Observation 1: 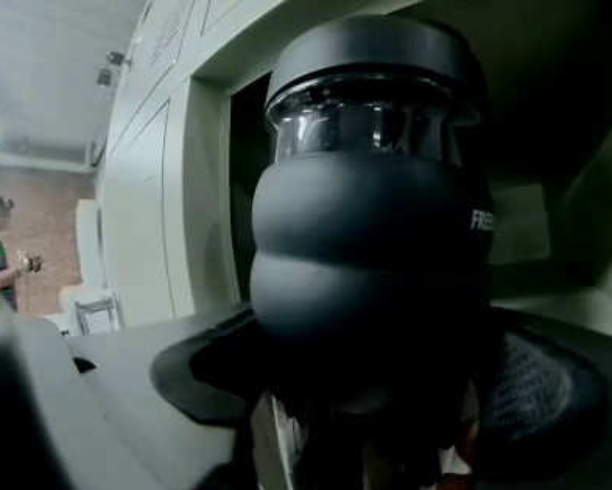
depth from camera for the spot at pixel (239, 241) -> 142 mm
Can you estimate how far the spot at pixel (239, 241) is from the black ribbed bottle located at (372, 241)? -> 97 mm
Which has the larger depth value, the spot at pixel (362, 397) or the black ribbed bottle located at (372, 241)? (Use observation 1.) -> the spot at pixel (362, 397)
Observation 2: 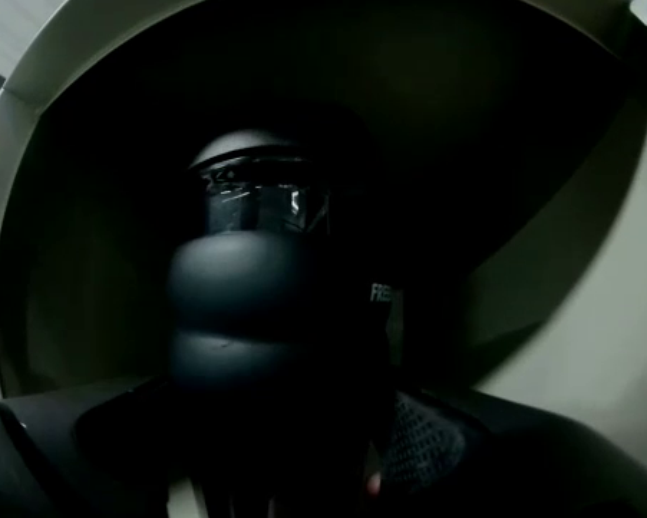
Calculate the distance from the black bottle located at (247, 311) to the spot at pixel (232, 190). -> 44 mm
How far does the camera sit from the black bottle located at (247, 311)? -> 65 mm
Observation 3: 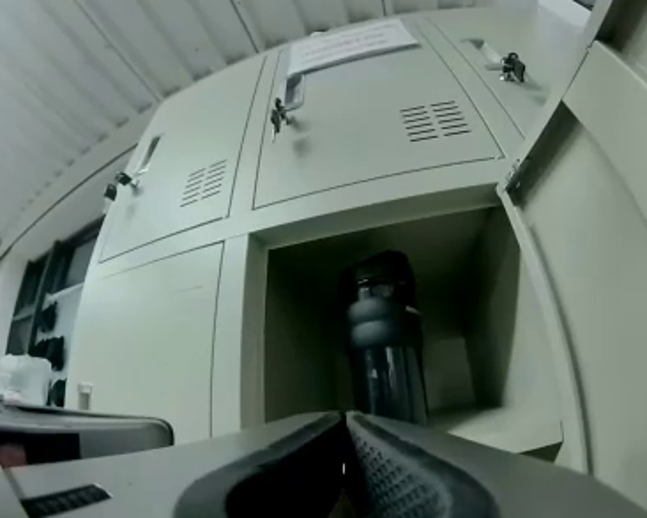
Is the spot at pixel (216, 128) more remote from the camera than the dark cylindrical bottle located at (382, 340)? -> yes
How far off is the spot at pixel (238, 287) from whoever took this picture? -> 248 mm
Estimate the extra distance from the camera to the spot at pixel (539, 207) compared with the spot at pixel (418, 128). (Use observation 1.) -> 218 mm
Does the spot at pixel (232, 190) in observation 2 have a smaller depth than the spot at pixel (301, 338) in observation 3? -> yes
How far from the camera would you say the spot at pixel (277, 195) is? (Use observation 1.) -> 80 mm
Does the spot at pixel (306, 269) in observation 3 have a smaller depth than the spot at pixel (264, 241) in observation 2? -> no
